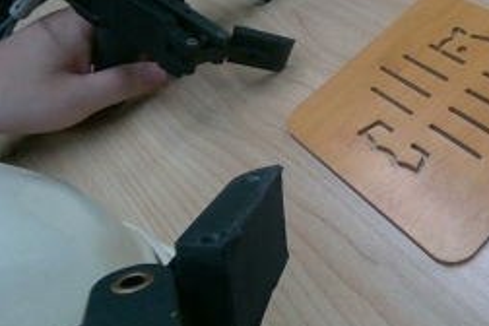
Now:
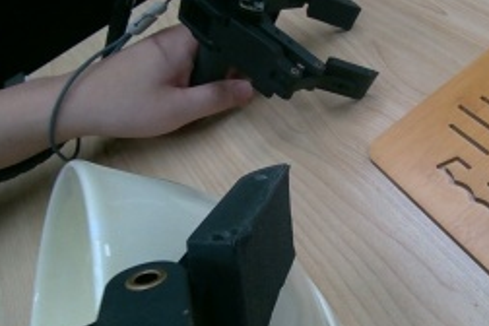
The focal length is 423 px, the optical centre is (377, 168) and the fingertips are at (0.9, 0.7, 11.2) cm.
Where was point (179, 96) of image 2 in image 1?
[77, 83]
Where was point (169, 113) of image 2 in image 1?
[68, 103]
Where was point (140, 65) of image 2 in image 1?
[27, 51]
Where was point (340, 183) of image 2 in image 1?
[258, 161]
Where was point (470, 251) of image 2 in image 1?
[393, 219]
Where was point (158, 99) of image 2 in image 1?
[52, 89]
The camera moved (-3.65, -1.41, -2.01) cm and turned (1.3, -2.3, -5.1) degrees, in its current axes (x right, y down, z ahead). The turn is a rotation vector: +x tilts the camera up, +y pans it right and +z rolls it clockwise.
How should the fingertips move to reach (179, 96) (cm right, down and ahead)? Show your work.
Same point in image 1: (77, 83)
Lens distortion: small
Without the rotation = (77, 83) rotated by (-1.3, 2.3, 5.1) degrees = (111, 70)
Disparity in x = 111 - 179 = -68 px
Pixels from centre = 111 - 377 = -266 px
Depth = (focal length * move right - pixels from centre * move ahead) / disparity = (423 * (-3.65) - (-266) * (-2.01)) / (-68) = (-1543.95 - 534.66) / (-68) = -2078.61 / (-68) = 30.6 cm
Right of the camera = (x - centre x) * depth / focal length = (179 - 377) * 30.6 / 423 = -14.3 cm
Down from the camera = (y - centre y) * depth / focal length = (96 - 168) * 30.6 / 423 = -5.2 cm
Offset = (right, down, depth) - fingertips = (-14.3, -5.2, 30.6) - (0.9, 0.7, 11.2) = (-15.2, -5.9, 19.4) cm
Would the fingertips close on that exact spot? no
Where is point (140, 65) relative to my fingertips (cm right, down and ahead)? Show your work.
Same point in image 1: (27, 51)
Lens distortion: small
Without the rotation = (27, 51) rotated by (-1.3, 2.3, 5.1) degrees = (68, 36)
Disparity in x = 68 - 140 = -72 px
Pixels from centre = 68 - 377 = -309 px
Depth = (focal length * move right - pixels from centre * move ahead) / disparity = (423 * (-3.65) - (-309) * (-2.01)) / (-72) = (-1543.95 - 621.09) / (-72) = -2165.04 / (-72) = 30.1 cm
Right of the camera = (x - centre x) * depth / focal length = (140 - 377) * 30.1 / 423 = -16.9 cm
Down from the camera = (y - centre y) * depth / focal length = (65 - 168) * 30.1 / 423 = -7.3 cm
Offset = (right, down, depth) - fingertips = (-16.9, -7.3, 30.1) - (0.9, 0.7, 11.2) = (-17.8, -8.0, 18.9) cm
Would the fingertips close on that exact spot? no
